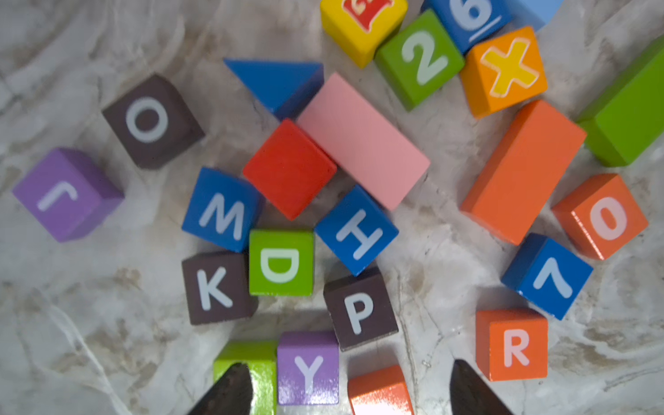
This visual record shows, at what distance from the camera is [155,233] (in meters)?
0.16

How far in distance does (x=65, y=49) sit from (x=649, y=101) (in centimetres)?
27.7

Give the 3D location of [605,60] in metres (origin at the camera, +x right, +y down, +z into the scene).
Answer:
(0.140, -0.070, 0.144)

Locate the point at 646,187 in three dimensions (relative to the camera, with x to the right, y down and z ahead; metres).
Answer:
(0.166, -0.010, 0.148)

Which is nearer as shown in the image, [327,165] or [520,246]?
[327,165]

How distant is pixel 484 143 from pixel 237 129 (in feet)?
0.41

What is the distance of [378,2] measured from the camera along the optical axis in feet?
0.42

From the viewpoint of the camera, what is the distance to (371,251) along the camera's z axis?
140 millimetres

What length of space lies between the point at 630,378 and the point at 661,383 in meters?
0.02

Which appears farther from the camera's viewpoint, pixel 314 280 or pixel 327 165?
pixel 314 280

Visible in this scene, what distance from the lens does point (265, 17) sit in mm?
148

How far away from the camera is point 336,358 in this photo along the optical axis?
145 mm

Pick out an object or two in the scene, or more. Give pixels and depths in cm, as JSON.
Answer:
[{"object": "block", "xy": [383, 410], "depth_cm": 14.7}]

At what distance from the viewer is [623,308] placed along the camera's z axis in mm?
153

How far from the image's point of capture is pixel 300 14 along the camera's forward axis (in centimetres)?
14.7

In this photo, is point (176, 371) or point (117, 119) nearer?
point (117, 119)

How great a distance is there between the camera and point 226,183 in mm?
139

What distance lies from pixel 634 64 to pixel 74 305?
304 millimetres
